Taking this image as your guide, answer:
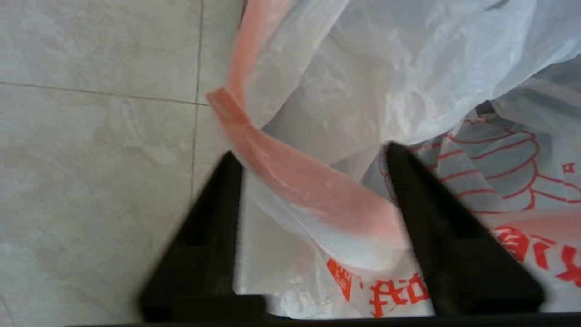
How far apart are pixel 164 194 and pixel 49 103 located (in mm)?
197

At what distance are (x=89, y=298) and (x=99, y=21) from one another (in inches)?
19.75

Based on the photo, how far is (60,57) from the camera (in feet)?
1.173

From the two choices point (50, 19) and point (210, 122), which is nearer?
point (50, 19)

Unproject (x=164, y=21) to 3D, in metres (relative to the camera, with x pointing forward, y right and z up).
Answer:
(0.362, -0.153, 0.178)

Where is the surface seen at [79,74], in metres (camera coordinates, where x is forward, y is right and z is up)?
(0.371, -0.264, 0.116)

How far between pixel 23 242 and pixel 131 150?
0.793ft

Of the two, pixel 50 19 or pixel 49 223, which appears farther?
pixel 49 223

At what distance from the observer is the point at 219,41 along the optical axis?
0.389 metres

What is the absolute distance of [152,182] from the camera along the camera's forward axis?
1.555ft

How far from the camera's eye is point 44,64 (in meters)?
0.358

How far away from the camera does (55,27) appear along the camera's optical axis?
34.2 centimetres

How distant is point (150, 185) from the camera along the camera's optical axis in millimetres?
476

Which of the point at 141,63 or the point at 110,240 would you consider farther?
the point at 110,240

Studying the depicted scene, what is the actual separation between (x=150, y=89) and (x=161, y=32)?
77 mm

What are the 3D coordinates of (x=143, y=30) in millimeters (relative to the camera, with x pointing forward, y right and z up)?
(361, -179, 167)

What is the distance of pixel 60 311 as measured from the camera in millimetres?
563

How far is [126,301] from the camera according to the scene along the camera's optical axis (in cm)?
59.3

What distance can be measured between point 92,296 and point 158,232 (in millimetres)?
199

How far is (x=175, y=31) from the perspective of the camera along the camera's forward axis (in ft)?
1.215

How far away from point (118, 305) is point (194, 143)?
400 mm
